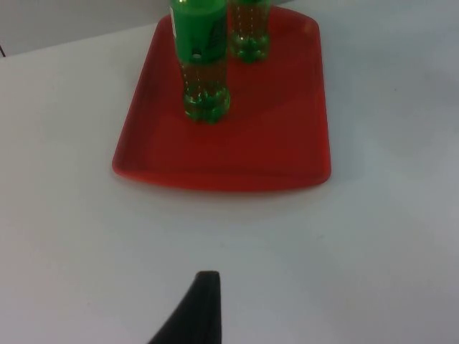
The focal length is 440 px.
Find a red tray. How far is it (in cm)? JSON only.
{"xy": [268, 146], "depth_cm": 54.5}
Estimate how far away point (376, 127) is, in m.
0.568
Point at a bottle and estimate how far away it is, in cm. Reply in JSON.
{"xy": [198, 19], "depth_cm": 45.4}
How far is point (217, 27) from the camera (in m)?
0.467
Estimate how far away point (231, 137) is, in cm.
55.5
